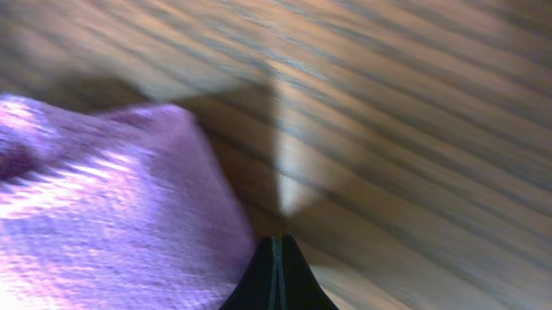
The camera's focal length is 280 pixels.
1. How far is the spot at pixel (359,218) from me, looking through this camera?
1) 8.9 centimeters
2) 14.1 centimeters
1)
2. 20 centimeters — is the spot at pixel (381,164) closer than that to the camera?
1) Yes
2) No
1)
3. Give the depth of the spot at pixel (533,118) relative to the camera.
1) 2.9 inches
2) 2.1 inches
1)
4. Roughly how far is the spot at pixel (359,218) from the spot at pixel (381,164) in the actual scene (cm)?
1.9 centimeters
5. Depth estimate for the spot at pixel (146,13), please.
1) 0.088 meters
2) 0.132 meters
1)
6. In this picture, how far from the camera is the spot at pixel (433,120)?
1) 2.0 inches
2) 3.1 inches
2)
